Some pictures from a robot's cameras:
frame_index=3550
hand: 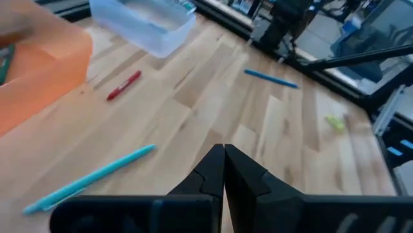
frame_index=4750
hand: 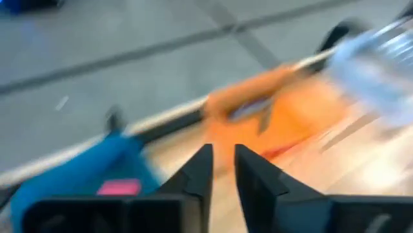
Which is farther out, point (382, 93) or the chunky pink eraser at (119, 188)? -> Point (382, 93)
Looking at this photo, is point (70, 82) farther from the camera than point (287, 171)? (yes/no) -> Yes
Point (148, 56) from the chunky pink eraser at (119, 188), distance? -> 1.619 metres
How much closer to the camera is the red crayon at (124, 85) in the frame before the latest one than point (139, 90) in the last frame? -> 1.175 metres
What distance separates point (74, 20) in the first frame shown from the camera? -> 0.385 metres
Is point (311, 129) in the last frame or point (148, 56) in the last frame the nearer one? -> Point (311, 129) in the last frame
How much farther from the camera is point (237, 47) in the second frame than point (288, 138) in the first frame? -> 1.486 metres
